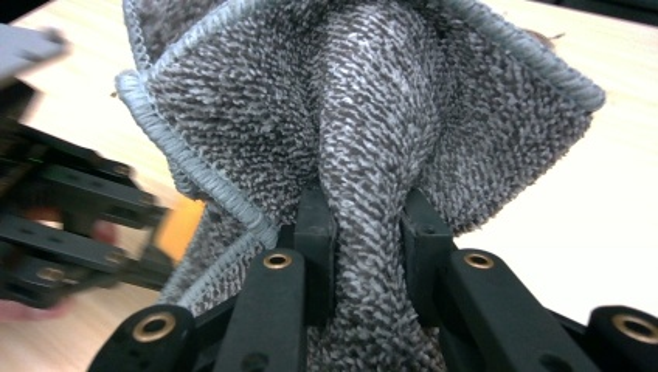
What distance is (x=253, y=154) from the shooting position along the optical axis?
92 millimetres

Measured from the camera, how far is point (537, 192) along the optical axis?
0.823 feet

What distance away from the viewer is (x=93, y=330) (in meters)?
0.209

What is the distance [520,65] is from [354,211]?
0.056 metres

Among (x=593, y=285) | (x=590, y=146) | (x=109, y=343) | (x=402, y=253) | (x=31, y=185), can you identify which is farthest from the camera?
(x=590, y=146)

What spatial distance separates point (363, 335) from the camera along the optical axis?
0.241 ft

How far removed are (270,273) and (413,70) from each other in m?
0.061

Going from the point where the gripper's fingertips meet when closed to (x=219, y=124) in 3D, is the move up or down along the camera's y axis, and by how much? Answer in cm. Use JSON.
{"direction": "up", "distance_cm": 2.2}

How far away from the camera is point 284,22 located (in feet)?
0.289

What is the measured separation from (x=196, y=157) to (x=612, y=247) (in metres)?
0.270

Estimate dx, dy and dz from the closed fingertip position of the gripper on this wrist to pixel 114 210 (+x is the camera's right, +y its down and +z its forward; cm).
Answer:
(-12.3, 0.7, 6.7)

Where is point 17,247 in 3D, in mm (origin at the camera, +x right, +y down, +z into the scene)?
(-136, 27, 147)

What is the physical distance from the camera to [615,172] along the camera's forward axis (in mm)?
258

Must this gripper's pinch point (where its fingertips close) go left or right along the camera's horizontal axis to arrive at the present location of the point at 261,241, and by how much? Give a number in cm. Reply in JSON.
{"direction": "left", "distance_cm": 2.7}

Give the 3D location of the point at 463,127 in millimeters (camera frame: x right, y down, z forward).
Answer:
(38, -16, 96)

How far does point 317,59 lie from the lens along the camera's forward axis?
0.303ft

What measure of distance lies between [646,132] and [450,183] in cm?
29.6

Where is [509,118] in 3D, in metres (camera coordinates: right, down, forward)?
(0.048, -0.018, 0.089)

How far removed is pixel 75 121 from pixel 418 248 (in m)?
0.352

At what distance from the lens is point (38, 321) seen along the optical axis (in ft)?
0.705

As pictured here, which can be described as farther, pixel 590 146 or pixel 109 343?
pixel 590 146

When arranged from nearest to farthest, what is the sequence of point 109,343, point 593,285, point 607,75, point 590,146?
point 109,343 → point 593,285 → point 590,146 → point 607,75

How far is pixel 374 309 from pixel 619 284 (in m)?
0.227

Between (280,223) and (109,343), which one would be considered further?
(280,223)

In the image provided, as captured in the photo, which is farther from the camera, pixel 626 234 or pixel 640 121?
pixel 640 121

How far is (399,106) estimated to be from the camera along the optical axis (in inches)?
3.34

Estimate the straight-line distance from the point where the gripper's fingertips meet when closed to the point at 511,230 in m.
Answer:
0.173
